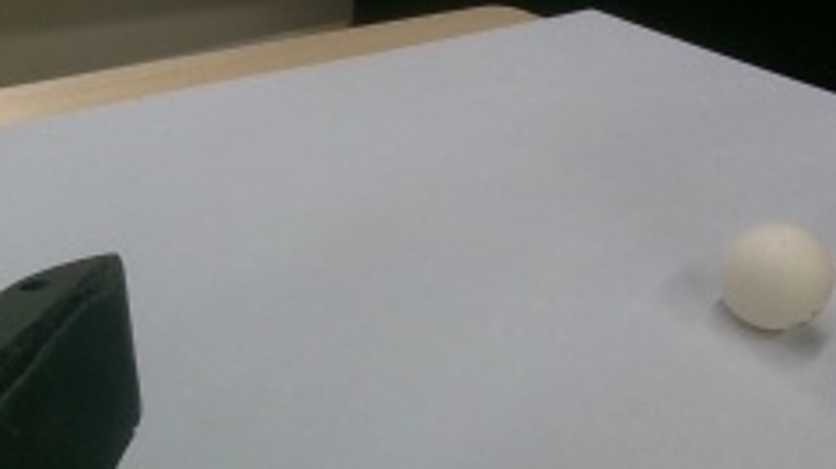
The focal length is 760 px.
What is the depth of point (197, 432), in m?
0.223
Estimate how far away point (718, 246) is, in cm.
33.5
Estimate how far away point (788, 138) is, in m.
0.445
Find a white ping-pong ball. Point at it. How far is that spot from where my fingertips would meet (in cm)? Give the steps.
Where the fingertips would meet: pixel (477, 285), depth ≈ 11.4 cm
White ping-pong ball: pixel (774, 260), depth ≈ 26.6 cm
Forward = object depth - fingertip depth = 26.6 - 11.4 = 15.2 cm
Right of the fingertips ≈ 11.8 cm
Down from the fingertips ≈ 0.2 cm
Total distance = sqrt(forward^2 + right^2 + down^2) = sqrt(15.2^2 + 11.8^2 + 0.2^2) = 19.2 cm
